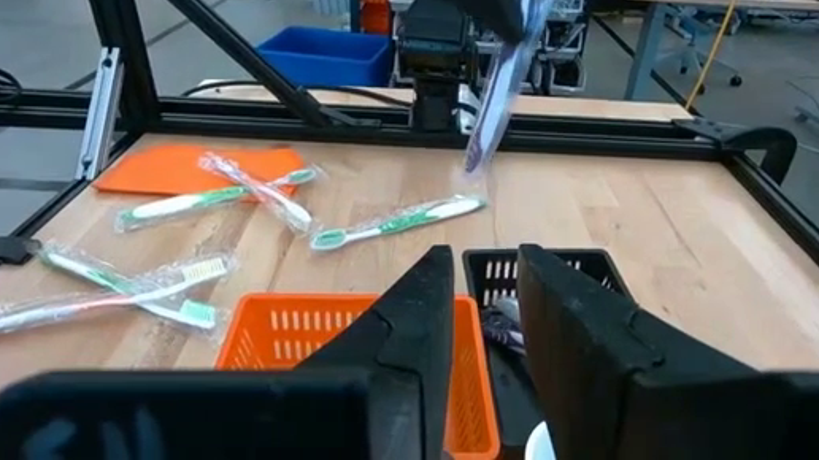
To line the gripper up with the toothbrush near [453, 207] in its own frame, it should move 1.0 cm to the right and 15.5 cm down.
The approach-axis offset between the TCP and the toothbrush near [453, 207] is 38.0 cm.
